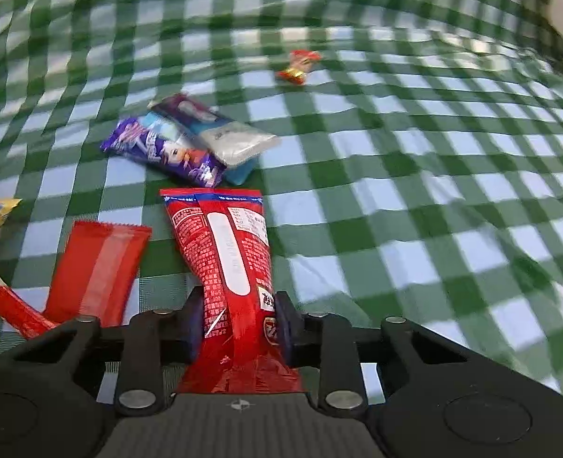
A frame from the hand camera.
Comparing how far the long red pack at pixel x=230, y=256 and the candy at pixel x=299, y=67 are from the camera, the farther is the candy.
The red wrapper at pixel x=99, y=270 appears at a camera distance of 18.3 cm.
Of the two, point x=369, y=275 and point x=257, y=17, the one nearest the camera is point x=369, y=275.
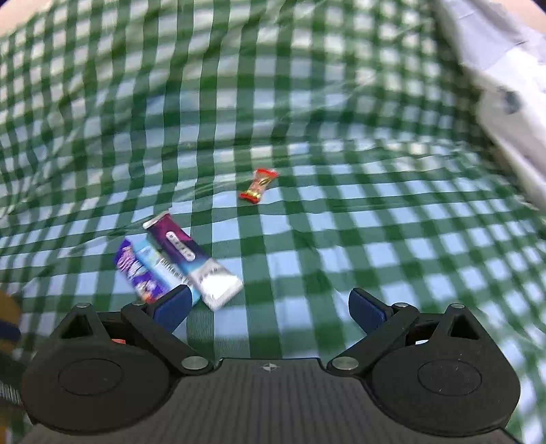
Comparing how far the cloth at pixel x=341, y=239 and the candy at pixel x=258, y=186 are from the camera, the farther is the candy.
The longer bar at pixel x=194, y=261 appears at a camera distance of 26.3 cm.
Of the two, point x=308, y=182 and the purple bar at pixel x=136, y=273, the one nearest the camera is the purple bar at pixel x=136, y=273.
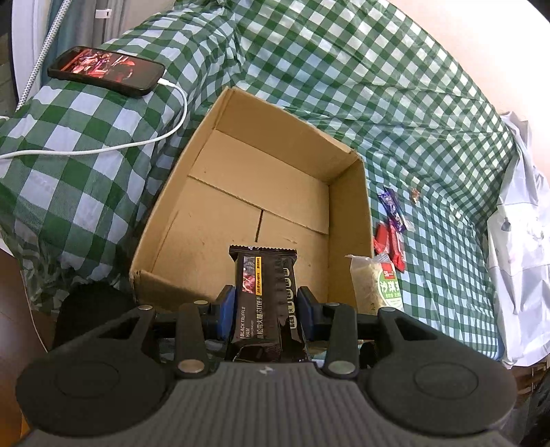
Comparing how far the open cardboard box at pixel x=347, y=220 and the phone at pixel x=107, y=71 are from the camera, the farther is the open cardboard box.
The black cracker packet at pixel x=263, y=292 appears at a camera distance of 13.3 cm.
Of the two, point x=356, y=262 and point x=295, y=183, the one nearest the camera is point x=356, y=262.
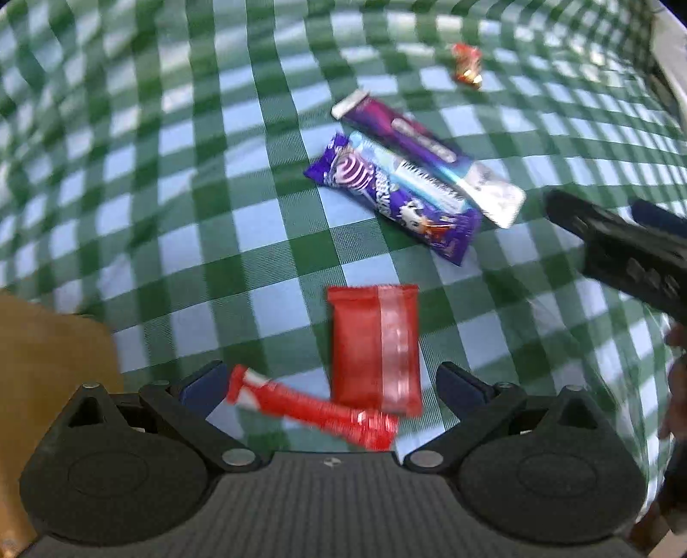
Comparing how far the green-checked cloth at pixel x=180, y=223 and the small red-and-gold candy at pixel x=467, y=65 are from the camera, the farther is the small red-and-gold candy.
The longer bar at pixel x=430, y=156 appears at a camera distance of 21.3 cm.
